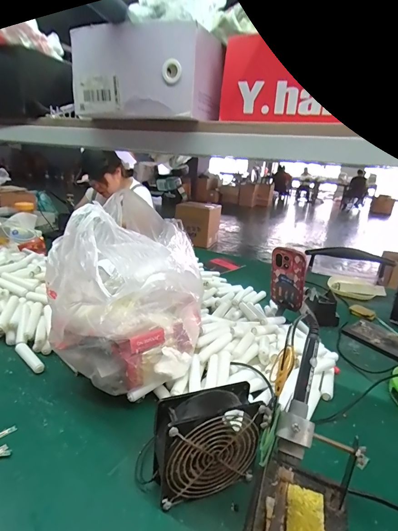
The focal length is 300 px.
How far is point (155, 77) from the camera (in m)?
0.367
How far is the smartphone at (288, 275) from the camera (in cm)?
72.9
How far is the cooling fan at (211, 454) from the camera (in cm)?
35.8
